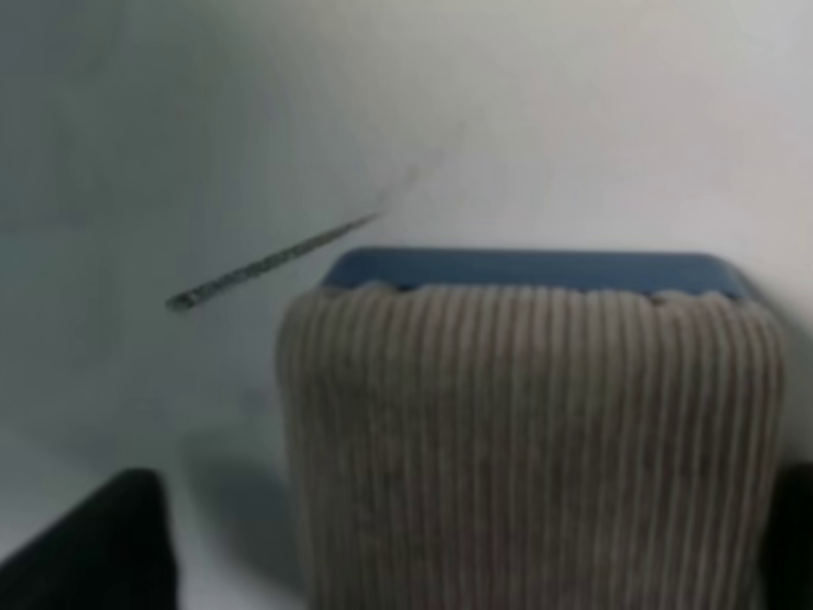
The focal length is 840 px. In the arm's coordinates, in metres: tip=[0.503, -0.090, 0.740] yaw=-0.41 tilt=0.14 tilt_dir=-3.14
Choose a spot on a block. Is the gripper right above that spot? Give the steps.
Block: pixel (532, 443)
Going straight down, the gripper lands at: (462, 488)
Gap right in the picture ≈ 0.009 m
Gap up in the picture ≈ 0.020 m
Picture right, in the arm's axes = (cos(yaw), sin(yaw)) = (cos(-0.41), sin(-0.41)) = (0.917, -0.399)
Picture up, in the arm's axes = (-sin(yaw), cos(yaw)) = (0.399, 0.917)
Move = gap right × picture right + gap up × picture up = 0.009 × (0.917, -0.399) + 0.020 × (0.399, 0.917) = (0.016, 0.015) m
Goal = tip + move = (0.503, -0.090) + (0.016, 0.015) = (0.519, -0.075) m
Length of the move = √(0.016² + 0.015²) = 0.022 m
Lined up (within 0.02 m)? 0.022 ≥ 0.02, so no
